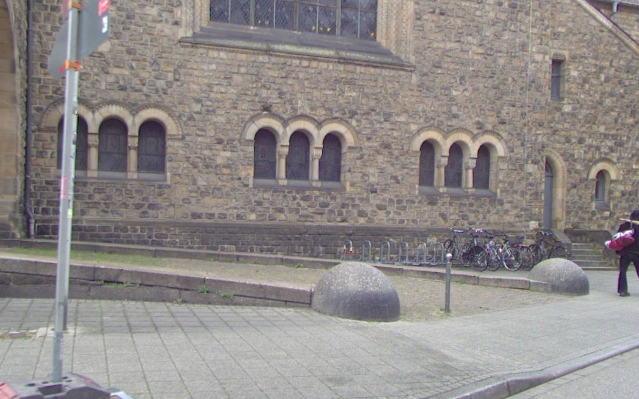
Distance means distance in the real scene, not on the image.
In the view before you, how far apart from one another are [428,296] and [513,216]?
980 centimetres

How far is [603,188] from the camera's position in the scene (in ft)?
76.0

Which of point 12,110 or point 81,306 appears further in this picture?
point 12,110

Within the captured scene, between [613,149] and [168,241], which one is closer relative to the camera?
[168,241]

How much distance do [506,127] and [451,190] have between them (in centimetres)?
274

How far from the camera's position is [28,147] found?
1413 centimetres

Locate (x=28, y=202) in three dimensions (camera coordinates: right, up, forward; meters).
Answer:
(-7.32, -0.06, 14.08)

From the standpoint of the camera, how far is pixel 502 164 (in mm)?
19584

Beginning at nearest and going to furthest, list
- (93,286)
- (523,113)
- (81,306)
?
(81,306) → (93,286) → (523,113)

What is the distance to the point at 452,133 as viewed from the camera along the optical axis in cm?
1894

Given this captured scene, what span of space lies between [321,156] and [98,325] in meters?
11.8

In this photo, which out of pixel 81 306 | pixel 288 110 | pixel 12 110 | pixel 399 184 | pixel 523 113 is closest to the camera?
pixel 81 306

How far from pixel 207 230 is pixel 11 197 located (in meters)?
5.12

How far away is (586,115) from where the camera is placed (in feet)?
73.0

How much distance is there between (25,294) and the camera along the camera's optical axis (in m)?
7.87

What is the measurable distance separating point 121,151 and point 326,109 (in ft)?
19.6

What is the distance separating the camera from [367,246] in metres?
17.6

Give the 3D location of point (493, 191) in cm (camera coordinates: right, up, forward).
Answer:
(552, 21, 1956)

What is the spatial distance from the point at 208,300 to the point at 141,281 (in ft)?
3.37

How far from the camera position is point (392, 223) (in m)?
18.1

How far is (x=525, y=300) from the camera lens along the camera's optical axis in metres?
11.6

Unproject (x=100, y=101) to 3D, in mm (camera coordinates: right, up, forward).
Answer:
(-5746, 2461, 14965)

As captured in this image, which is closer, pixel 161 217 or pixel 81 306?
pixel 81 306
